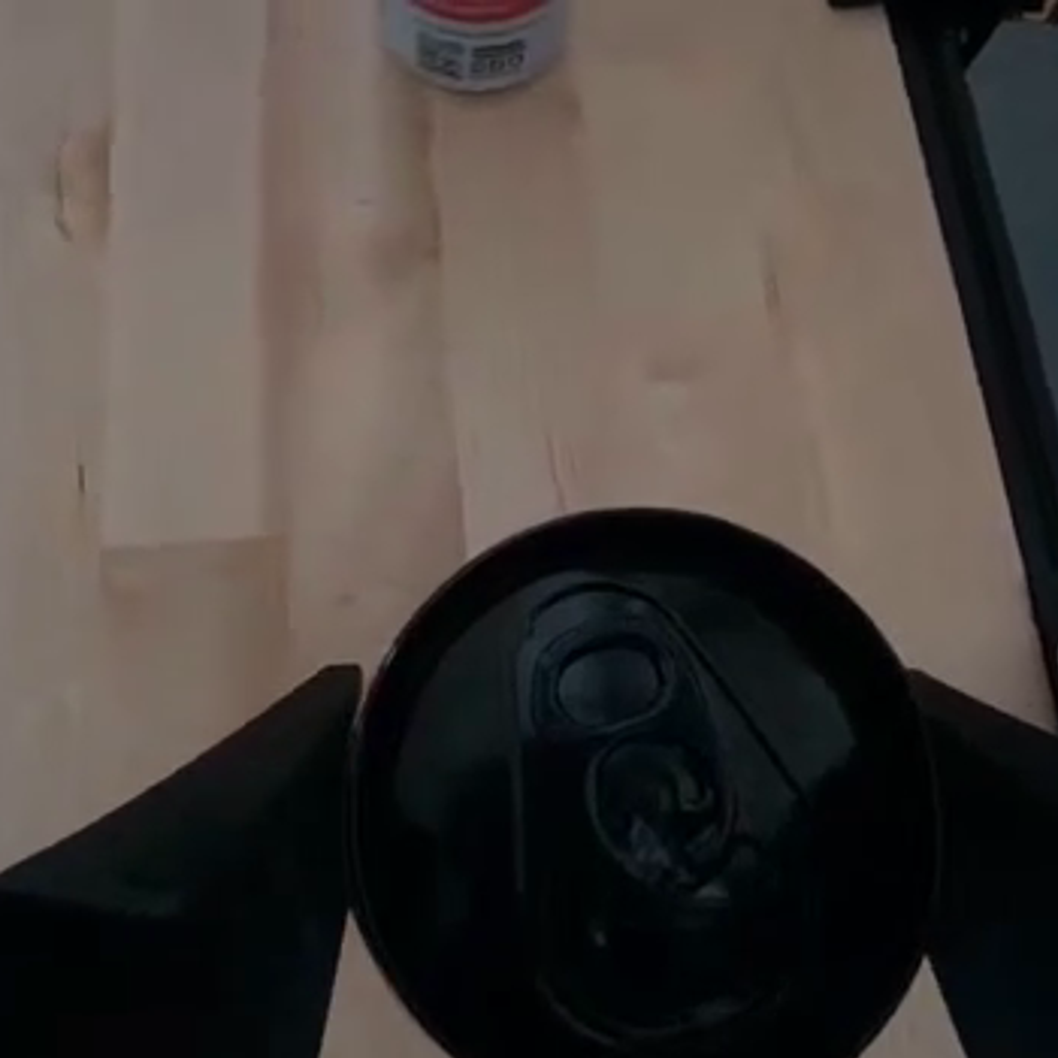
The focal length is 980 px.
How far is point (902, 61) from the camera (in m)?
0.308
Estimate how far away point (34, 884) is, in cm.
6.0
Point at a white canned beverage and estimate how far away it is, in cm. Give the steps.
Pixel: (479, 55)
Endpoints: (388, 45), (560, 45)
Size in the image = 560 - 388 = 172 px
Actual size ≈ 5.0 cm
Depth = focal length · actual size / size in the image = 980 · 5.0 / 172 = 28.5 cm
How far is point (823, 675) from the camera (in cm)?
9.5
